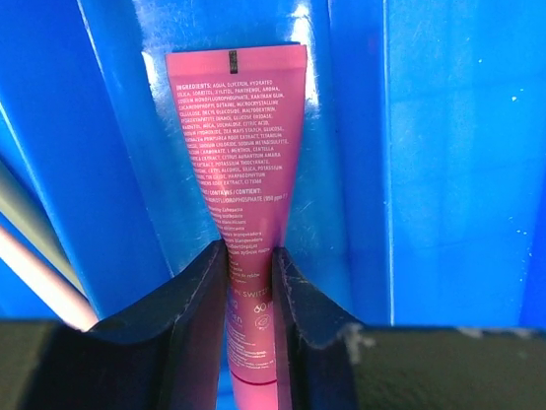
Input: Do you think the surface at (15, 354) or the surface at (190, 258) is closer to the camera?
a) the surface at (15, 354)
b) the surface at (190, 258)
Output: a) the surface at (15, 354)
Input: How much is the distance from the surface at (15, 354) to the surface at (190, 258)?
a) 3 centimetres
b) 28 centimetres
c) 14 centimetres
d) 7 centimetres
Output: c) 14 centimetres
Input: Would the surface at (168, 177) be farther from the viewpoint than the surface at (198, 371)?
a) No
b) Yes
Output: b) Yes
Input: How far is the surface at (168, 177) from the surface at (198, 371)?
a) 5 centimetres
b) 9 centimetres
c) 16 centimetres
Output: b) 9 centimetres
